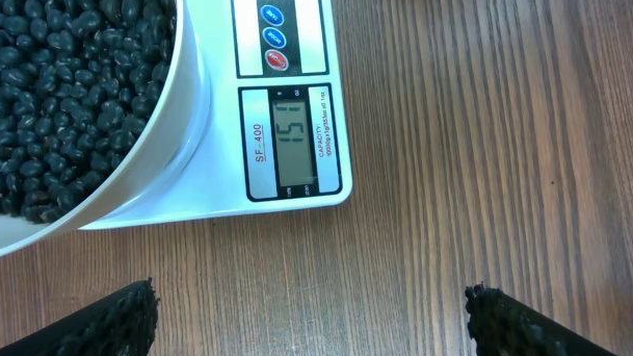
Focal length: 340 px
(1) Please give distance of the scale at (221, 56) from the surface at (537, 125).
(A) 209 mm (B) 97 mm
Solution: A
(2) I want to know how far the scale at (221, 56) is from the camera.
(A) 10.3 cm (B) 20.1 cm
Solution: B
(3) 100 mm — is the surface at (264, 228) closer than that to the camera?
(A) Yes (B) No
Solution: B
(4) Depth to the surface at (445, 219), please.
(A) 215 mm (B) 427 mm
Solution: A
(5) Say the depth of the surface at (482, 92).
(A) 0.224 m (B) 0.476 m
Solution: A
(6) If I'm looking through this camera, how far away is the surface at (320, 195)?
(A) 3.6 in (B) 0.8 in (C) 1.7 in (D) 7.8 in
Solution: D
